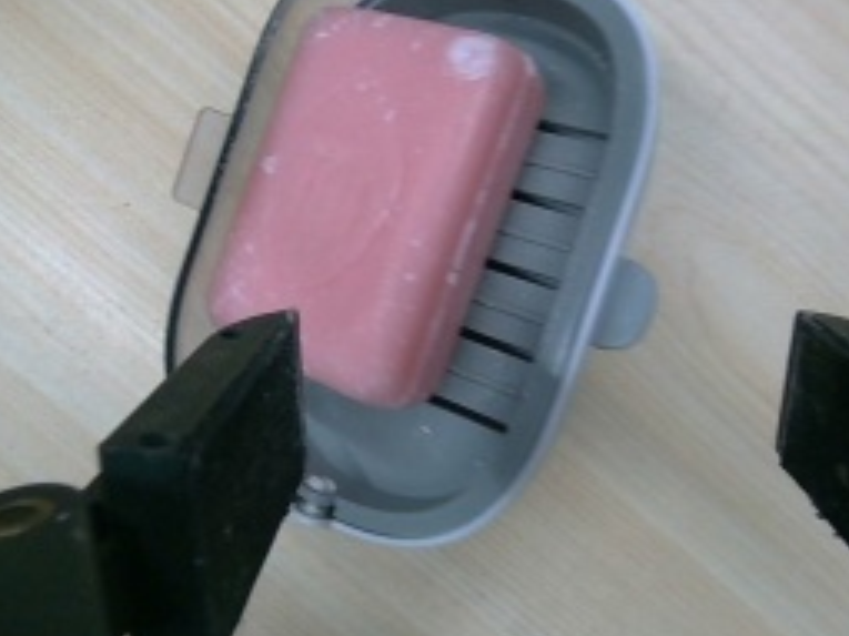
Based on the image, is the pink soap bar less than 9 centimeters across?
A: No
B: Yes
B: Yes
Compared to the soap dish @ [421, 467], which way vertically is the pink soap bar in the image, down or up?
A: down
B: up
B: up
